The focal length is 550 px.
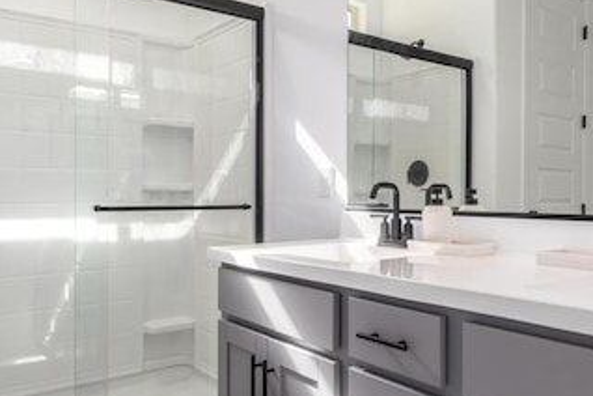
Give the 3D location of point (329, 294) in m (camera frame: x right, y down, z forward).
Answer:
(0.08, 0.22, 1.27)

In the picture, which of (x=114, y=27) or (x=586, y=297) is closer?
(x=586, y=297)

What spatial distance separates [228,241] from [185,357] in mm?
605

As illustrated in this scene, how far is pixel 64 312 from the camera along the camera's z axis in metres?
2.52

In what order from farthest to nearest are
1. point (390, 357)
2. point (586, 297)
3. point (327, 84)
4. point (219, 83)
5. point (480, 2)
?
point (219, 83), point (327, 84), point (480, 2), point (390, 357), point (586, 297)

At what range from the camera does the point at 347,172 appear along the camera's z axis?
7.14 feet

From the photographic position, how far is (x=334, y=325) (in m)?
1.26

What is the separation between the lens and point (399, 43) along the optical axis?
195cm

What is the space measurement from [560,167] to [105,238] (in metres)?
1.90

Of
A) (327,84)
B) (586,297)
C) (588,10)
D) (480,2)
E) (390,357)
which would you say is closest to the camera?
(586,297)

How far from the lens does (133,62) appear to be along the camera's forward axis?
2.46 m

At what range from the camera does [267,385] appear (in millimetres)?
1486

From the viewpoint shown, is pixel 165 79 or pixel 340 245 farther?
pixel 165 79

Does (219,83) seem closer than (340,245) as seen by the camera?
No

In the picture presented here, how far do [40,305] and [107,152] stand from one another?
2.53ft

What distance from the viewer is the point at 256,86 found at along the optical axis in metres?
2.62

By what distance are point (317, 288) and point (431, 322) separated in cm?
35

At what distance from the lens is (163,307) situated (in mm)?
2761

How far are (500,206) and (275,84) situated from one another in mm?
1337

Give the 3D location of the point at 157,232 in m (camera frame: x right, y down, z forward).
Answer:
(-0.65, 0.16, 2.64)

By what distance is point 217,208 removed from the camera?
264 centimetres

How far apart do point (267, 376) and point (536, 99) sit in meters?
1.05

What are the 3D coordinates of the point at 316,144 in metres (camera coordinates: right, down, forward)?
(0.09, -0.23, 2.35)
